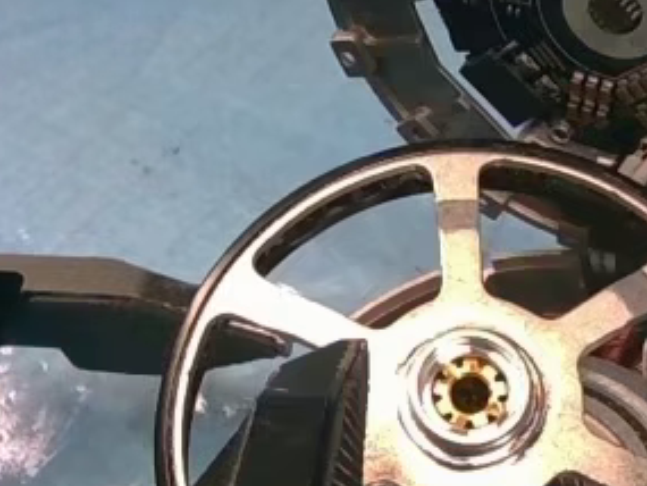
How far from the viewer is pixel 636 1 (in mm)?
121

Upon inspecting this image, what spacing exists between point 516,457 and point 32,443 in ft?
0.50

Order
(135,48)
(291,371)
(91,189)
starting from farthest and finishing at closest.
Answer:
(135,48), (91,189), (291,371)

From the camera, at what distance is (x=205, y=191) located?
0.921 feet

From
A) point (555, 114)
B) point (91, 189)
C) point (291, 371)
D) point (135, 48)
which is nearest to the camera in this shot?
point (291, 371)

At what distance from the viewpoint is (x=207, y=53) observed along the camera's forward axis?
0.34 metres

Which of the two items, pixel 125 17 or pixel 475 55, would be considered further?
pixel 125 17

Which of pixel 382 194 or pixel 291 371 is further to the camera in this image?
pixel 382 194

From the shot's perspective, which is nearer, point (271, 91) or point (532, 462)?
point (532, 462)

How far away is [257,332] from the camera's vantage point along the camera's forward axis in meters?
0.12

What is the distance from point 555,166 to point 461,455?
0.05 meters

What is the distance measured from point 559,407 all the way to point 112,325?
11.3cm

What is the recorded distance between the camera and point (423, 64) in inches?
5.80

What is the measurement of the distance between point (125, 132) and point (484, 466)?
0.799 feet

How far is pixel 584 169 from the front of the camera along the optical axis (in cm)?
12.8

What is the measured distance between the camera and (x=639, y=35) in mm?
125

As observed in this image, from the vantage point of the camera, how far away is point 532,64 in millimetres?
139

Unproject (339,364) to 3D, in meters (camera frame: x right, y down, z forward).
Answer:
(0.002, 0.012, 0.087)

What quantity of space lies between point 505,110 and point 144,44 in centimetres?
23.8

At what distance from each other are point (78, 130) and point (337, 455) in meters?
0.28

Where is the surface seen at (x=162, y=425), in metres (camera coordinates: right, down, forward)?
(-0.019, 0.022, 0.111)

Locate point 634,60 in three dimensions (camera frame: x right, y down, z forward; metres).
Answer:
(0.045, -0.027, 0.128)

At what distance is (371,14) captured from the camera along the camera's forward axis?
0.473 feet
